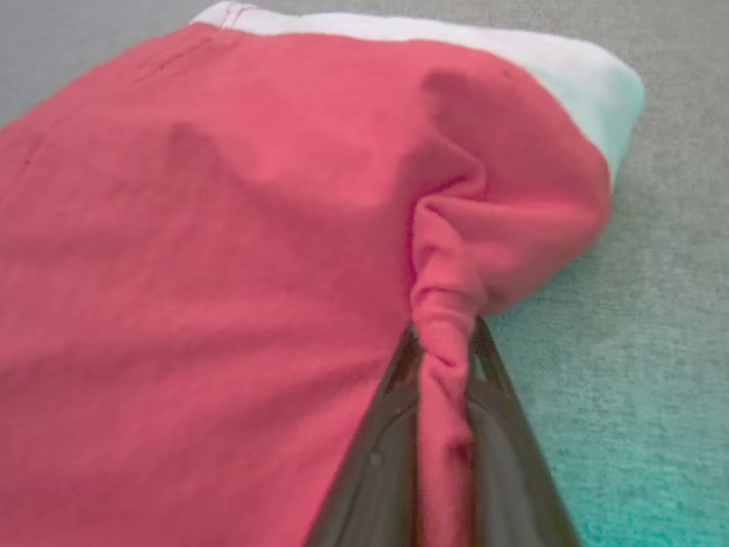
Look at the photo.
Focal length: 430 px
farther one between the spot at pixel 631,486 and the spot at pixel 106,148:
The spot at pixel 106,148.
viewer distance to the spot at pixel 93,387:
10.1 cm.
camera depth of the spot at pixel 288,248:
9.7 cm.
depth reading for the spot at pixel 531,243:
8.6 cm.
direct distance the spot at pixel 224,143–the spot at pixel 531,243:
7.0 cm.
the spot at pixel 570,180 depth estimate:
8.6 cm.
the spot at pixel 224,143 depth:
10.3 cm.
